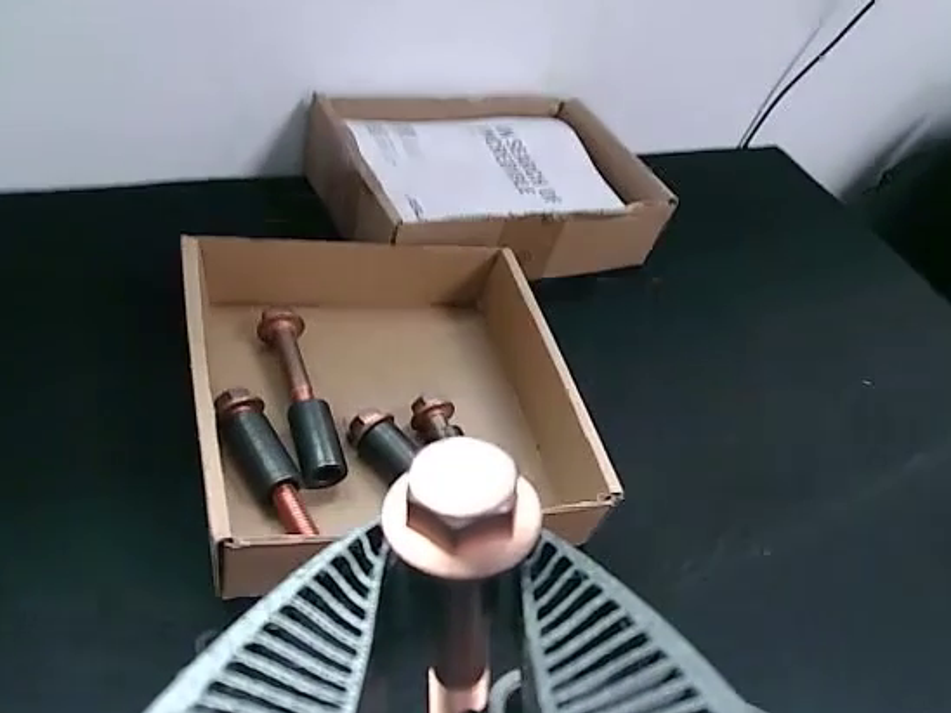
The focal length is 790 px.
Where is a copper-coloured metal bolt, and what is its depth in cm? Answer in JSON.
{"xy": [431, 415], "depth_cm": 35.0}
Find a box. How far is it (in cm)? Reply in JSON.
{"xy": [554, 243], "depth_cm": 44.7}
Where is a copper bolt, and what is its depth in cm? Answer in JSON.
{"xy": [282, 325], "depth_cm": 35.8}
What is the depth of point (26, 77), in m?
0.356
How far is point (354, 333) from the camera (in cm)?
38.1
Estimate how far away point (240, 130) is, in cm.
42.1
